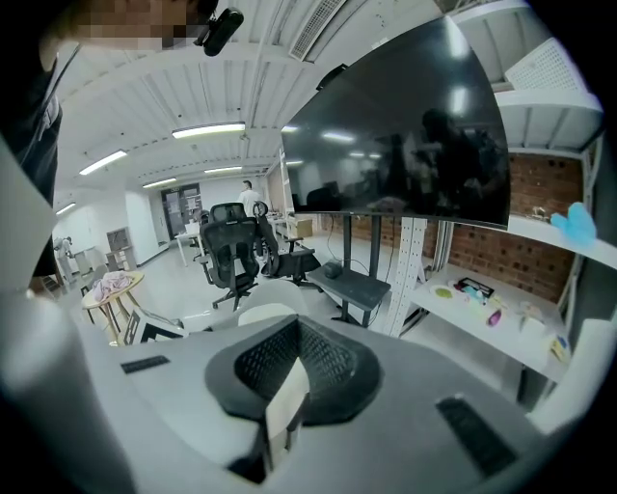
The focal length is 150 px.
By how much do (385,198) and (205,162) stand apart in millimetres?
5128

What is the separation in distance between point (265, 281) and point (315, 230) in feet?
3.89

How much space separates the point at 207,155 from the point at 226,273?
3.89 m

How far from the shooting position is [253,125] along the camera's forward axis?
2453mm

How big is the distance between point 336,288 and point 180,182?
621.0 cm

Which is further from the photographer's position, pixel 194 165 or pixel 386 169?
pixel 194 165

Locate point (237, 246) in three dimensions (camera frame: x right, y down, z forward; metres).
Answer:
(-0.606, 0.001, 1.316)

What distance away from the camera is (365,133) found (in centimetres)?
47.2

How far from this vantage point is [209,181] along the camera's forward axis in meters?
4.51

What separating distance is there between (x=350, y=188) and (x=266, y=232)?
88.9 centimetres

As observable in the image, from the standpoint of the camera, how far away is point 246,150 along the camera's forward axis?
3604 mm

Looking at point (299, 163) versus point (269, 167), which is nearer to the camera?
point (299, 163)

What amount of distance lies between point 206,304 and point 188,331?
0.47m

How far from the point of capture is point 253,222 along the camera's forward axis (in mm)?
1287

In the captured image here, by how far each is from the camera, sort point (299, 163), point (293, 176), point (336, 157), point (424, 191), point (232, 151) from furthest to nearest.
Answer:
1. point (232, 151)
2. point (293, 176)
3. point (299, 163)
4. point (336, 157)
5. point (424, 191)

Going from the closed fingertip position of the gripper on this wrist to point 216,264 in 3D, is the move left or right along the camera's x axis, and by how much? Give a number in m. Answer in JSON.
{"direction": "left", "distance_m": 0.778}

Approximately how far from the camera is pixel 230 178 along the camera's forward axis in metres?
4.76

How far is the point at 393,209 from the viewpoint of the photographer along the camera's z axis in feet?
1.62

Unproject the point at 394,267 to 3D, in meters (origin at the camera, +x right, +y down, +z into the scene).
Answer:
(0.698, 0.160, 0.982)

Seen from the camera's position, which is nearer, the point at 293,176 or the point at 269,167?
the point at 293,176

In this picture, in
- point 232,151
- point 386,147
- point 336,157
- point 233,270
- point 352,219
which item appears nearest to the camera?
point 386,147

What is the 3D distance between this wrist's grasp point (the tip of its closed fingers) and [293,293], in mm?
420

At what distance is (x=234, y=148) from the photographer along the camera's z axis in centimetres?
326.5

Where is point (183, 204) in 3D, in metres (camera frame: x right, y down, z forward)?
(-4.300, -1.545, 4.358)

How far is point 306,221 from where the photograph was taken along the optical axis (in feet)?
6.24

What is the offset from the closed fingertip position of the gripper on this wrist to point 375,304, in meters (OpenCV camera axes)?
(0.343, 0.212, 0.492)

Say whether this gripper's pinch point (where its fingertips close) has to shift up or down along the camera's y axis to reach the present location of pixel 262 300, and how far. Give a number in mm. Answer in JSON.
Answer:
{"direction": "down", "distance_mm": 167}
